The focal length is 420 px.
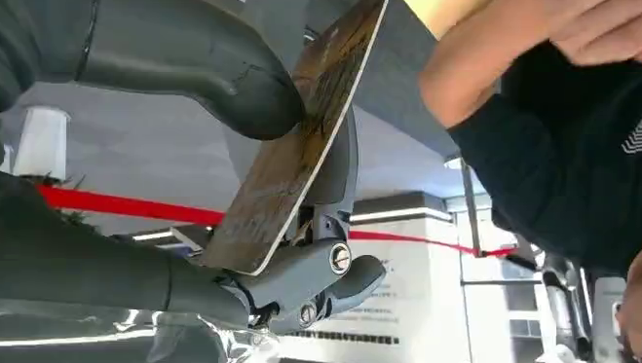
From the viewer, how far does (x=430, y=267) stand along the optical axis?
546.8 centimetres

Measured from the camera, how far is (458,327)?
567.8cm

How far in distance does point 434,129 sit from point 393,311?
3.140 m

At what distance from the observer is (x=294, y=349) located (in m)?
6.359

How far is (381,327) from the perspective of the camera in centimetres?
571.0

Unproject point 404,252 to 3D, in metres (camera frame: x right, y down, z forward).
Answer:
(1.099, 0.939, 5.711)

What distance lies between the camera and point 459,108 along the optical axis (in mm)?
599

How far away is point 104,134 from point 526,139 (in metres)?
3.128

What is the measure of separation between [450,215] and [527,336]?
1770mm

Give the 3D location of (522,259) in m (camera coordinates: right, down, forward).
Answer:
(1.552, 0.600, 3.374)

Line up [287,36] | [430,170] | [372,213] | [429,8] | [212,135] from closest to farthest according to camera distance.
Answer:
[429,8] → [287,36] → [212,135] → [430,170] → [372,213]

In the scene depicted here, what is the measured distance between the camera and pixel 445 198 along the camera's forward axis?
6120 mm

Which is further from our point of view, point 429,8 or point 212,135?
point 212,135

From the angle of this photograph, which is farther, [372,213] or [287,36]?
[372,213]

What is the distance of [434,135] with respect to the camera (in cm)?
347.1

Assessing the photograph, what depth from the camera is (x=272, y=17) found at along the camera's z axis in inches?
53.16

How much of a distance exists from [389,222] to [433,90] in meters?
5.402

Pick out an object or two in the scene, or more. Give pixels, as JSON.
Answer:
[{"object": "brown patterned card", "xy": [299, 131]}]
